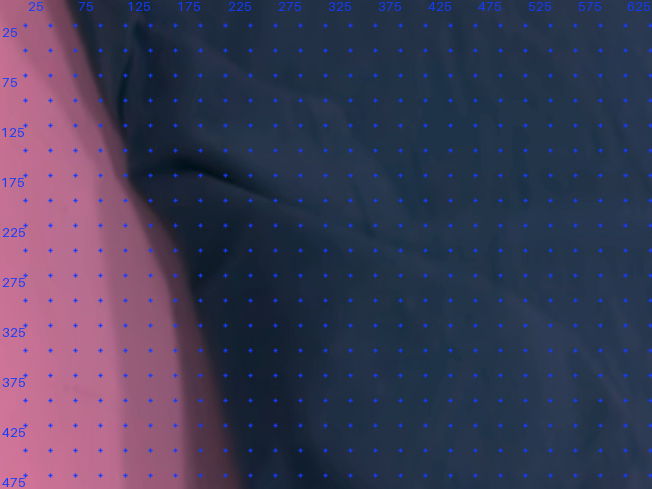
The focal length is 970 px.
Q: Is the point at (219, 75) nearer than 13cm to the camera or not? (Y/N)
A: N.
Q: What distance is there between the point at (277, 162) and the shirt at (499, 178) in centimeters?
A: 11.1
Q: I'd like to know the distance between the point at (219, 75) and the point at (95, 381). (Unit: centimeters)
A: 10.3
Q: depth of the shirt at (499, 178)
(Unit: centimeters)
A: 35.6
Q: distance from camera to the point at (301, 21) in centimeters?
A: 33.4
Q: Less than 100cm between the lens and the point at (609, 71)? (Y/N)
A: Y.
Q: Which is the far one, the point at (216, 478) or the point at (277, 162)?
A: point at (277, 162)
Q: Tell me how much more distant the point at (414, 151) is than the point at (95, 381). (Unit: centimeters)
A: 11.0
